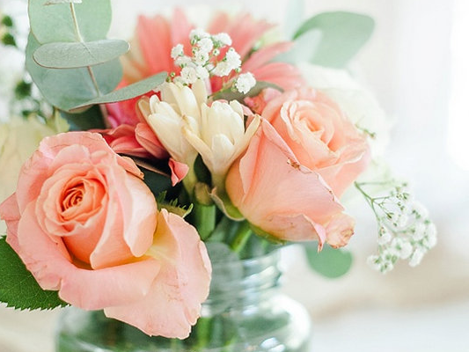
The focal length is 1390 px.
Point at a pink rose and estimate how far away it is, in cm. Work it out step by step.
Position in the image: (105, 236)
Endpoints: (25, 164), (196, 319)
Span in pixels = √((196 - 25)² + (319 - 164)²) = 231 px
Actual span ≈ 7.5 cm
Depth = focal length · actual span / span in pixels = 1390 · 7.5 / 231 = 45.1 cm
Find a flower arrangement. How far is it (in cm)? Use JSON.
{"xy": [168, 163], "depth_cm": 48.5}
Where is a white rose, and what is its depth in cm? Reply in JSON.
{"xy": [0, 170], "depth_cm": 51.2}
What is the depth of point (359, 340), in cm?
70.9
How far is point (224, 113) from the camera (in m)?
0.47
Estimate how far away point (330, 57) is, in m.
0.55
